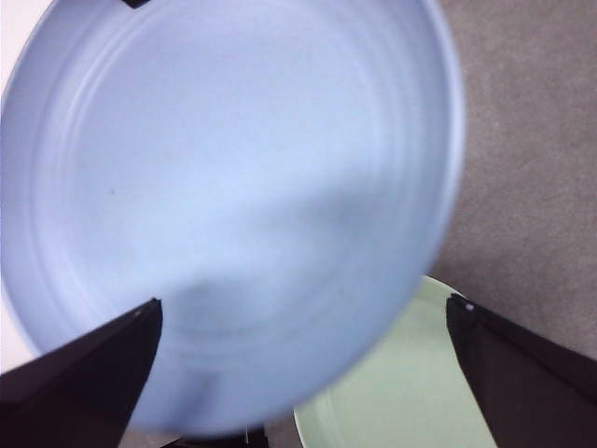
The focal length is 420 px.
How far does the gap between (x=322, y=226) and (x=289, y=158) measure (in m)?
0.028

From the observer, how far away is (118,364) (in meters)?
0.104

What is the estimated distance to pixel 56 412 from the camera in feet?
0.273

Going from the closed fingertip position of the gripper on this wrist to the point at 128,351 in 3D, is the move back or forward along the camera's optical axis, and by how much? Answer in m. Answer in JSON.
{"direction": "back", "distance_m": 0.024}

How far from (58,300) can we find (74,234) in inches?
1.08

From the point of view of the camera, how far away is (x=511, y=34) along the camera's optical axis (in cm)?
30.9

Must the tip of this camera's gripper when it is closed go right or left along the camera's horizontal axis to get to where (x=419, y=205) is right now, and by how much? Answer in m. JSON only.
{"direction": "right", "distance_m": 0.037}

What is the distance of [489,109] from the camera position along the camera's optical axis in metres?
0.315

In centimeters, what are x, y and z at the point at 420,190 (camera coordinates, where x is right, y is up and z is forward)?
(3.8, 1.1, 14.0)

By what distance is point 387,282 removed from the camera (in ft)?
0.454

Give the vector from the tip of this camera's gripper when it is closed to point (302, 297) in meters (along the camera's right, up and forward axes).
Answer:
(-0.001, 0.001, 0.016)

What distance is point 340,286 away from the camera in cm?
14.5

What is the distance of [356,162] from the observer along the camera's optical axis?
0.148m

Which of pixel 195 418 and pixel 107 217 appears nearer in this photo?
pixel 195 418

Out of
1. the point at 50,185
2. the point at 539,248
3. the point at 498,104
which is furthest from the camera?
the point at 498,104

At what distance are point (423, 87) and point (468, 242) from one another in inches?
7.98

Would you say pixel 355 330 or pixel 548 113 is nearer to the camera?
pixel 355 330

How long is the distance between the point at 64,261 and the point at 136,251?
0.110ft

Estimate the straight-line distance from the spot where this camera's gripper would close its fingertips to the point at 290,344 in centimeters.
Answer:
1.9

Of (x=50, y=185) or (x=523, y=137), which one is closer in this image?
(x=50, y=185)

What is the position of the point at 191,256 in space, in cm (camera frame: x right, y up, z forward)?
(-4.4, -1.2, 16.4)

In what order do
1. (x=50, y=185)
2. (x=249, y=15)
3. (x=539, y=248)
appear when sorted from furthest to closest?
(x=539, y=248)
(x=50, y=185)
(x=249, y=15)

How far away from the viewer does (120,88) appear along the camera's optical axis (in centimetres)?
17.5

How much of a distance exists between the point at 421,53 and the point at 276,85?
5.2cm

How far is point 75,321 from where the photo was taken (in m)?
0.172

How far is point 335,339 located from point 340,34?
0.345ft

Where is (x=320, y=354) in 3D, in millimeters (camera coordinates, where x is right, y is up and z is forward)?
(5, -42, 138)
